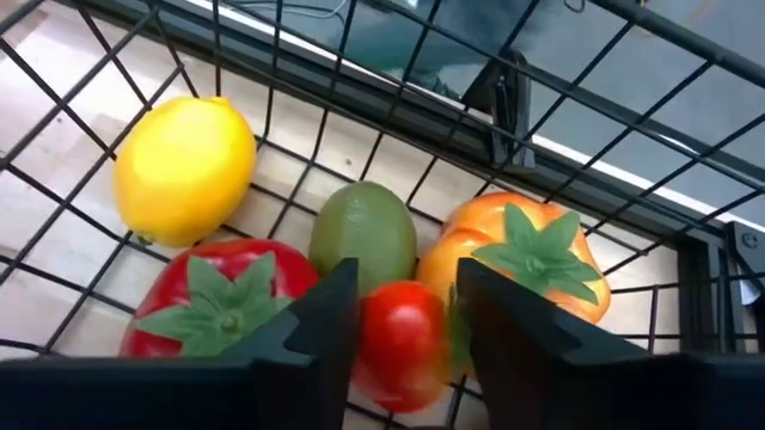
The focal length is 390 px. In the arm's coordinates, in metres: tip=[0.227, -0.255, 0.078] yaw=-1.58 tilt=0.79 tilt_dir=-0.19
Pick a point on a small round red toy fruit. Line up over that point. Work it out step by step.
Small round red toy fruit: at (401, 341)
Spot straight below the gripper: (418, 278)
Error right in the image ≈ -0.006 m
Error up in the image ≈ -0.017 m
Image right, in the arm's axes = (cos(yaw), sin(yaw)) = (cos(-1.58), sin(-1.58)) = (-0.009, -1.000)
Image up, in the arm's axes = (-sin(yaw), cos(yaw)) = (1.000, -0.009)
Move = error right × image right + error up × image up = -0.006 × (-0.009, -1.000) + (-0.017) × (1.000, -0.009) = (-0.017, 0.006) m
Goal = tip + move = (0.227, -0.255) + (-0.017, 0.006) = (0.210, -0.249) m
Distance to move = √((-0.017)² + 0.006²) = 0.018 m
Lined up already (within 0.02 m)? 0.018 < 0.02, so yes
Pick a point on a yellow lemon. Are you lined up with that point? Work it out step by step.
Yellow lemon: at (181, 167)
Spot straight below the gripper: (418, 278)
Error right in the image ≈ -0.082 m
Error up in the image ≈ 0.047 m
Image right, in the arm's axes = (cos(yaw), sin(yaw)) = (cos(-1.58), sin(-1.58)) = (-0.009, -1.000)
Image up, in the arm's axes = (-sin(yaw), cos(yaw)) = (1.000, -0.009)
Move = error right × image right + error up × image up = -0.082 × (-0.009, -1.000) + 0.047 × (1.000, -0.009) = (0.048, 0.082) m
Goal = tip + move = (0.227, -0.255) + (0.048, 0.082) = (0.275, -0.173) m
Distance to move = √(0.048² + 0.082²) = 0.095 m
Lined up (within 0.02 m)? 0.095 ≥ 0.02, so no
